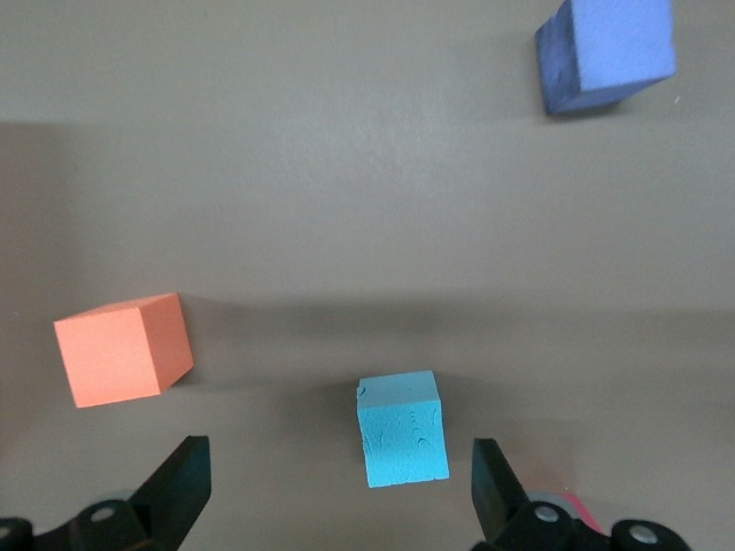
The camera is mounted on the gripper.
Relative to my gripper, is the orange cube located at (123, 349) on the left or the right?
left
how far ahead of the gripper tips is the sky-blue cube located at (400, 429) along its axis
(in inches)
about 5.3 in
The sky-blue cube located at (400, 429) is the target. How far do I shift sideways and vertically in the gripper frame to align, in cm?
right by 3.0 cm, down by 5.2 cm
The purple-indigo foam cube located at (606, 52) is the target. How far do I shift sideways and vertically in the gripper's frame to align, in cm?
right by 15.5 cm, up by 19.2 cm
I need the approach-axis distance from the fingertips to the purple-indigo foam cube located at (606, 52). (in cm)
about 12.4 cm
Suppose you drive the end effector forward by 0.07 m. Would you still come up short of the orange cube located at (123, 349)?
yes
